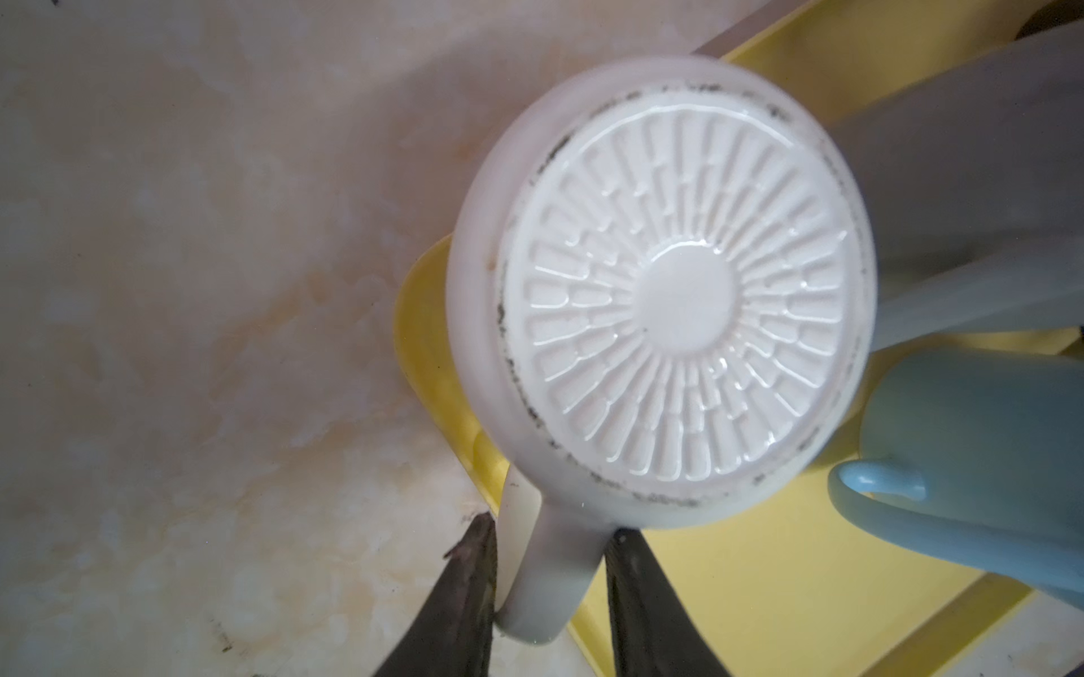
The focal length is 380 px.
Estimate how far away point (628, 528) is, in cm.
7.6
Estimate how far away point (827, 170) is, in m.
0.075
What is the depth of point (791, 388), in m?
0.078
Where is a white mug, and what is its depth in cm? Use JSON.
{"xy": [673, 304], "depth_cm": 7.5}
